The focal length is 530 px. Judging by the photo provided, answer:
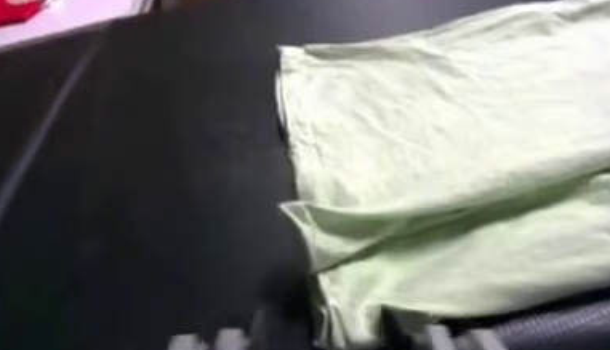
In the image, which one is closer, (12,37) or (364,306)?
(364,306)

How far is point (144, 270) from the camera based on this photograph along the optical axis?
314 millimetres

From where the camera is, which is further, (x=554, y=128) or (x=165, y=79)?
(x=165, y=79)

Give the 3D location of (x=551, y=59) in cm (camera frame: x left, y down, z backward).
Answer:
(-18.6, -8.6, -39.8)

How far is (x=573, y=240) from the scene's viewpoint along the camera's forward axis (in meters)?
0.269

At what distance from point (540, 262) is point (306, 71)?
0.871ft

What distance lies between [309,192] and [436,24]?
0.861ft

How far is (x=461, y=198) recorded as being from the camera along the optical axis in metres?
0.284

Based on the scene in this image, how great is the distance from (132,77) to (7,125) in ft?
0.423

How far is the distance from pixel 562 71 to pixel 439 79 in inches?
3.42

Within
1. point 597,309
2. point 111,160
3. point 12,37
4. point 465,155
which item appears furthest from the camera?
point 12,37

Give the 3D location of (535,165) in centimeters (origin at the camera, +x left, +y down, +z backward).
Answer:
(-12.8, -0.5, -29.1)

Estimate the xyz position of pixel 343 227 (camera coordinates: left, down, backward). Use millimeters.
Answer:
(-21, 28, -281)

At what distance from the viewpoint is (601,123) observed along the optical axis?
0.322m

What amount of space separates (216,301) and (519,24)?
1.109ft

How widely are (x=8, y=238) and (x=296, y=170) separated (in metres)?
0.209

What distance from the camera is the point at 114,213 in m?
0.366

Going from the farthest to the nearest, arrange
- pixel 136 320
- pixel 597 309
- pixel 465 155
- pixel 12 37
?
pixel 12 37 > pixel 465 155 > pixel 136 320 > pixel 597 309

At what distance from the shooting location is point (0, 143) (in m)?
0.487

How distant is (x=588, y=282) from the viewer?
256mm

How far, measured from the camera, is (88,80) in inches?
22.16

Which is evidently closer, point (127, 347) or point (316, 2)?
point (127, 347)

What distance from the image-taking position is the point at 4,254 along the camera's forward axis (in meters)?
0.353
